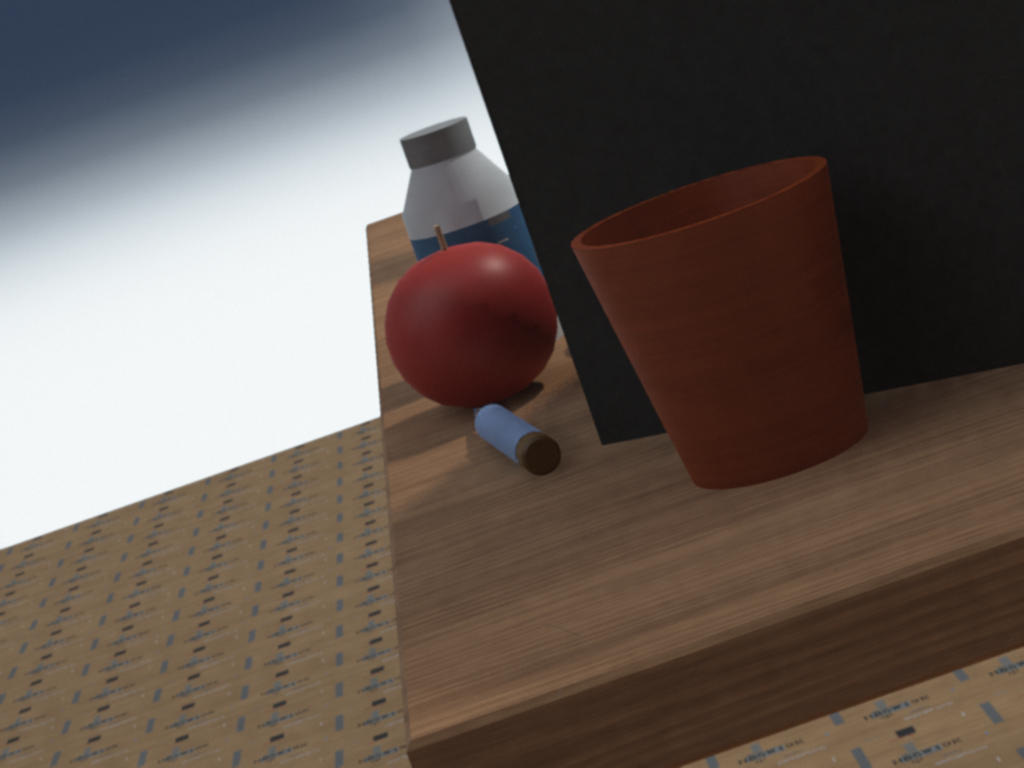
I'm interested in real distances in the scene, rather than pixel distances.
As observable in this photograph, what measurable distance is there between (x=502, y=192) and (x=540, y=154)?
21.9 cm

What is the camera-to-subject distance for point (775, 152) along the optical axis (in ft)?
2.562

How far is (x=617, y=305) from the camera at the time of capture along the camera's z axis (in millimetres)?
733

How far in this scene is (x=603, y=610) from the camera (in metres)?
0.669

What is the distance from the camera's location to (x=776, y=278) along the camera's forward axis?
0.716 metres

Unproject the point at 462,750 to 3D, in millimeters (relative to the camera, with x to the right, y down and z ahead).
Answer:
(-12, 91, 618)

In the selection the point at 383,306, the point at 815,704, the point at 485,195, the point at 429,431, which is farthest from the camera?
the point at 383,306

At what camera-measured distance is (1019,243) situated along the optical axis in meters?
0.754

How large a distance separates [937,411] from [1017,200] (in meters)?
0.068

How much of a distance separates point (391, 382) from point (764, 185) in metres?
0.347

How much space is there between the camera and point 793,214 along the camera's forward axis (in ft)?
2.347

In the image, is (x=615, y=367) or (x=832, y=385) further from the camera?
(x=615, y=367)

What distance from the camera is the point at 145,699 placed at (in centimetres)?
402.2

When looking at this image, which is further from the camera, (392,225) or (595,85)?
(392,225)

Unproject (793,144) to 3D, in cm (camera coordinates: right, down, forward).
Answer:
(8.8, -7.5, 77.7)

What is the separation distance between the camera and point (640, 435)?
83.9cm

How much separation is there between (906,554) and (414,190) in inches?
17.90

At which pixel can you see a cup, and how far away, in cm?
(737, 319), 71.7 cm
